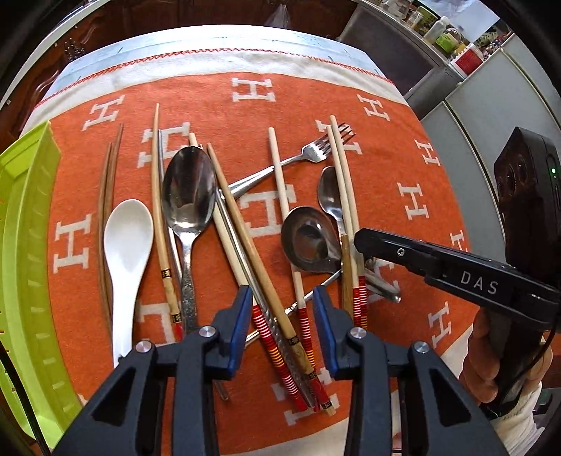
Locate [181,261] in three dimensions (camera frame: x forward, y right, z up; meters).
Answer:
(0.136, -0.066, -0.016)

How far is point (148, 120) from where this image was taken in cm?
15.7

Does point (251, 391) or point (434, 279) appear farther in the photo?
point (251, 391)

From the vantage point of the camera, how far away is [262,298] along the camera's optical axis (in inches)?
5.43

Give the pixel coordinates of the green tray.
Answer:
(25, 246)

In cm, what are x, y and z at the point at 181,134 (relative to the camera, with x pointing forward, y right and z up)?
(16.2, -8.7, 9.2)

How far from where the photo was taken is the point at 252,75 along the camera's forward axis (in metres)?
0.203

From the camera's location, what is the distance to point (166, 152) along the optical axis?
154 millimetres

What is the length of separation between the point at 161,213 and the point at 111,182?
60 mm

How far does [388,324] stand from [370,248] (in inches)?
3.26

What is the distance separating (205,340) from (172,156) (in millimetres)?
148

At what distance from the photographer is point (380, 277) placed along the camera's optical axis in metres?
0.175

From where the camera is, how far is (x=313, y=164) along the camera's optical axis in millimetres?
187

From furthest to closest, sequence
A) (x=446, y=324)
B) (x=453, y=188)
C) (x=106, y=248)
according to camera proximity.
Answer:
(x=453, y=188)
(x=446, y=324)
(x=106, y=248)

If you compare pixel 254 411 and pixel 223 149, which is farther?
pixel 223 149

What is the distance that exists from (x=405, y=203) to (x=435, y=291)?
0.348ft

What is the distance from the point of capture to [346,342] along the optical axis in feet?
0.248

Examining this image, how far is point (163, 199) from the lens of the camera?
0.132m
